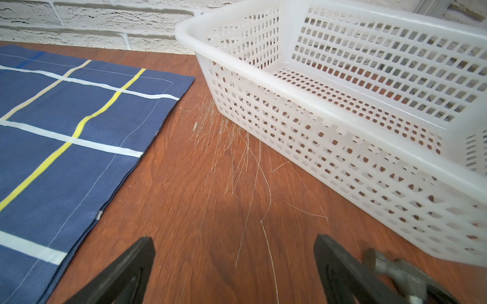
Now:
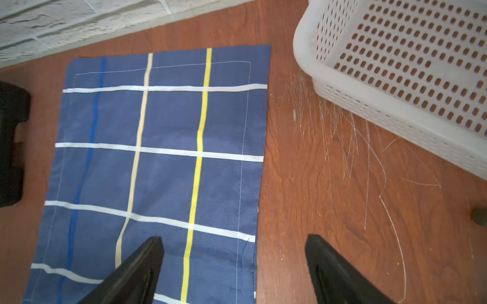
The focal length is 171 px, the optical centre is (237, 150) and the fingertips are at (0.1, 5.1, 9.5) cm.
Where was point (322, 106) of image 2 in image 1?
[223, 125]
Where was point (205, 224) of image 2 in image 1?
[4, 228]
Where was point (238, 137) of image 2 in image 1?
[126, 131]
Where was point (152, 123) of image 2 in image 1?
[42, 103]
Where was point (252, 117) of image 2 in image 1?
[151, 119]
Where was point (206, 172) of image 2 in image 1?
[64, 159]
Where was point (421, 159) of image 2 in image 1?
[308, 186]
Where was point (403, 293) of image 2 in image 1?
out of view
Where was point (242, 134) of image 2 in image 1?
[132, 129]
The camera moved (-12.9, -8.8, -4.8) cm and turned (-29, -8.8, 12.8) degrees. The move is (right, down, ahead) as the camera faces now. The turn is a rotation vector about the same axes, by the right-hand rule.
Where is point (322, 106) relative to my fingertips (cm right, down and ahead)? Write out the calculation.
Match in image 1: (223, 125)
Lens distortion: small
Corrected for the turn = (223, 125) rotated by (29, 8.8, -12.8) degrees = (232, 23)
Parallax in x = 232 - 322 = -90 px
Pixels from centre = 232 - 237 = -5 px
Depth = (focal length * move right - pixels from centre * move ahead) / parallax = (171 * (-12.9) - (-5) * (-4.8)) / (-90) = (-2205.9 - 24) / (-90) = -2229.9 / (-90) = 24.8 cm
Right of the camera ≈ 12.3 cm
Down from the camera ≈ -6.0 cm
Offset = (right, down, depth) - fingertips = (12.3, -6.0, 24.8) - (0.1, 5.1, 9.5) = (12.2, -11.1, 15.3) cm
Is that point where the fingertips would close? no
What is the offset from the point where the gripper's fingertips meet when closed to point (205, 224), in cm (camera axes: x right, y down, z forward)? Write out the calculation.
Match in image 1: (4, 228)
Lens distortion: small
Corrected for the turn = (4, 228) rotated by (29, 8.8, -12.8) degrees = (96, 166)
Parallax in x = 96 - 205 = -109 px
Pixels from centre = 96 - 237 = -141 px
Depth = (focal length * move right - pixels from centre * move ahead) / parallax = (171 * (-12.9) - (-141) * (-4.8)) / (-109) = (-2205.9 - 676.8) / (-109) = -2882.7 / (-109) = 26.4 cm
Right of the camera ≈ -5.0 cm
Down from the camera ≈ 10.6 cm
Offset = (right, down, depth) - fingertips = (-5.0, 10.6, 26.4) - (0.1, 5.1, 9.5) = (-5.1, 5.5, 16.9) cm
Is that point where the fingertips would close? no
